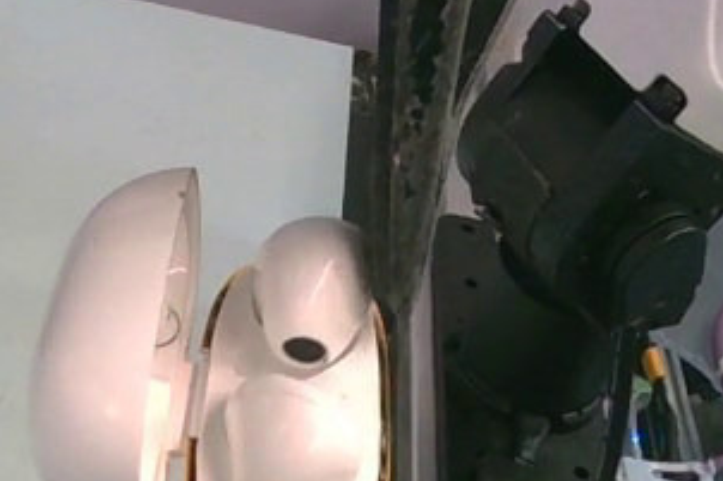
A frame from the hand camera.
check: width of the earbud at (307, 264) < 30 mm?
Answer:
yes
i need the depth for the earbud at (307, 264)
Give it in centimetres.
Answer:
About 12.1 cm.
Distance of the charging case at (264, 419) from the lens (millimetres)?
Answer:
Looks like 111 mm.
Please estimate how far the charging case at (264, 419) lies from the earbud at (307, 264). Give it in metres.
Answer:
0.021 m or so.
